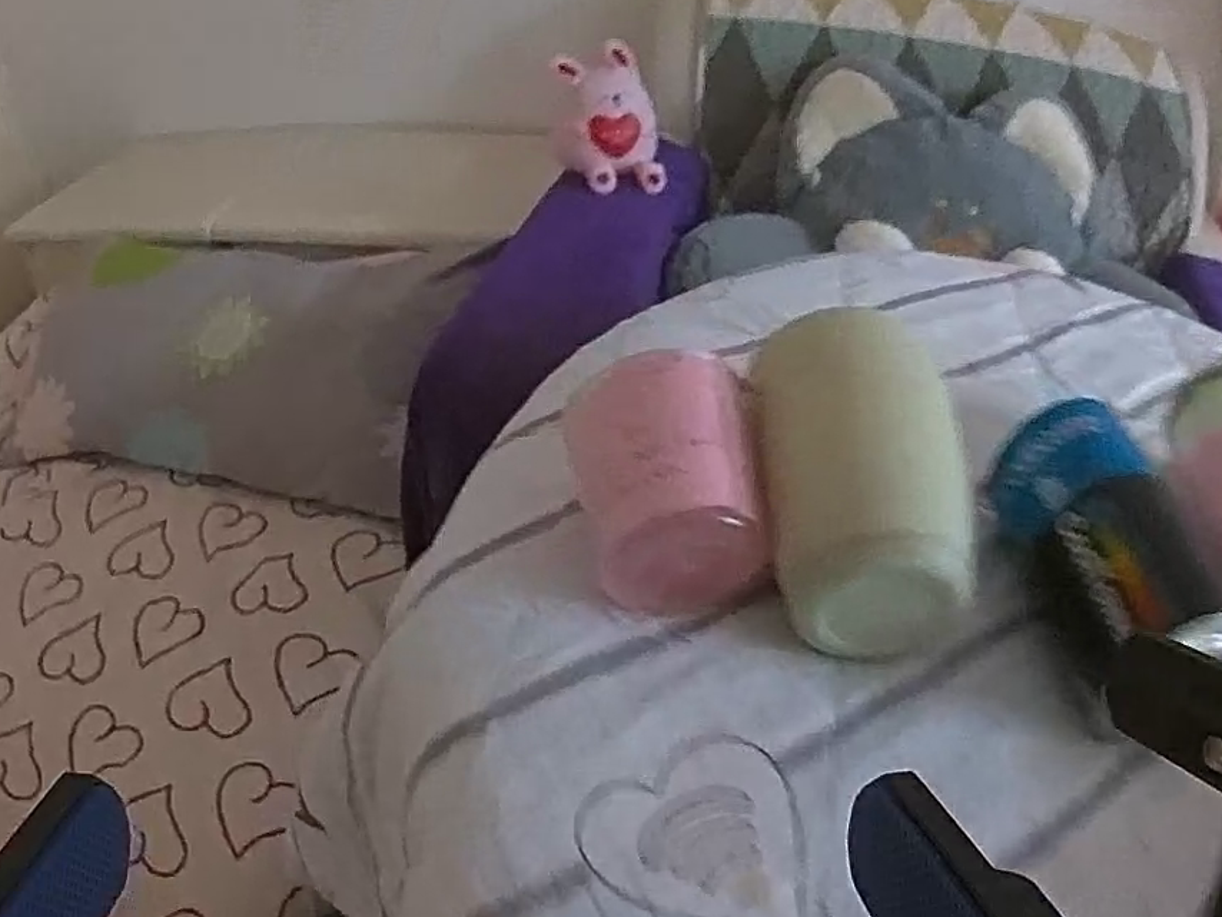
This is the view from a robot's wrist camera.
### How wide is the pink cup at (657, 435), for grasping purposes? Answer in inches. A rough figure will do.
2in

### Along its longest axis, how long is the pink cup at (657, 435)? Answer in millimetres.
88mm

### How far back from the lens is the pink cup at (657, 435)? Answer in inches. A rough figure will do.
11in

